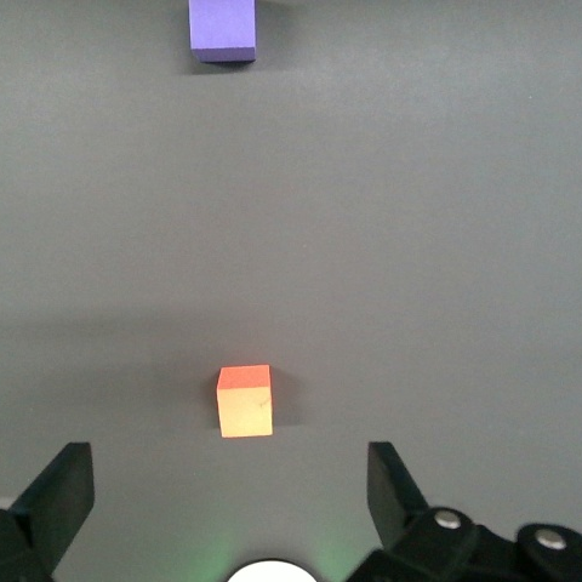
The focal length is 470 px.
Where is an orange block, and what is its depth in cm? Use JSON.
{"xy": [245, 401], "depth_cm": 54.5}
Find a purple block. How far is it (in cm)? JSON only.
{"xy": [223, 28], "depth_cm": 44.1}
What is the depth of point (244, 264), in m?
0.560
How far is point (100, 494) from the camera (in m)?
0.651
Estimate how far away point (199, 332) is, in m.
0.584
